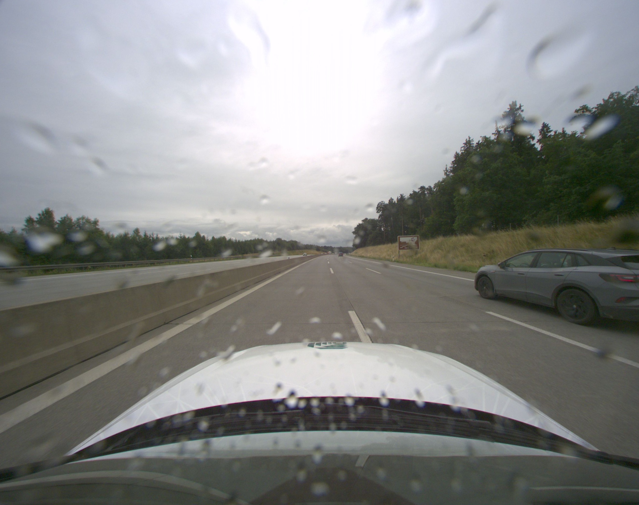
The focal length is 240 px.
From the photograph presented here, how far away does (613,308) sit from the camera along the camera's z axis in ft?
14.3

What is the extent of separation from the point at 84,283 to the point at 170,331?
13.4m

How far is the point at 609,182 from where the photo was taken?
20.2 m

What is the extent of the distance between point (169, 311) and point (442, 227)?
62.5m

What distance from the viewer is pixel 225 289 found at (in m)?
8.57

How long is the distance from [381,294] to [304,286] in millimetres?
3619

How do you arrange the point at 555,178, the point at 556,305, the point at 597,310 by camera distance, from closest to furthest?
1. the point at 597,310
2. the point at 556,305
3. the point at 555,178

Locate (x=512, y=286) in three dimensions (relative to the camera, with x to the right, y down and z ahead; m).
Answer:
(5.30, 0.97, 6.71)

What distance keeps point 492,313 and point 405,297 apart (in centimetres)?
258

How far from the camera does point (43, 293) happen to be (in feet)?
32.6

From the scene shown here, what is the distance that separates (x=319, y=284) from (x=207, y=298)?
5422 mm

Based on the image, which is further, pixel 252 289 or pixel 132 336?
pixel 252 289

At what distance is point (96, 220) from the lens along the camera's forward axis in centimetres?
5911

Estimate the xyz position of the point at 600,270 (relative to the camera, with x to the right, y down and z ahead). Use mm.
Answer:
(5465, 377, 4730)

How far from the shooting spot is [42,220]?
153ft

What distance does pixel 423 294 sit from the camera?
27.7ft

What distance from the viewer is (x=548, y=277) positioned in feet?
18.5

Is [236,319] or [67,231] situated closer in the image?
[236,319]

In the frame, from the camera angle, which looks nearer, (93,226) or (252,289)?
(252,289)

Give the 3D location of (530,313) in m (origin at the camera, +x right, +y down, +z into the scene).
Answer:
(5.04, 1.49, 5.84)

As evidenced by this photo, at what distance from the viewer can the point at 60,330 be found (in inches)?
128

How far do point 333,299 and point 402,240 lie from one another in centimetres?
3510

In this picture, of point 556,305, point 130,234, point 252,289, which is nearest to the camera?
point 556,305
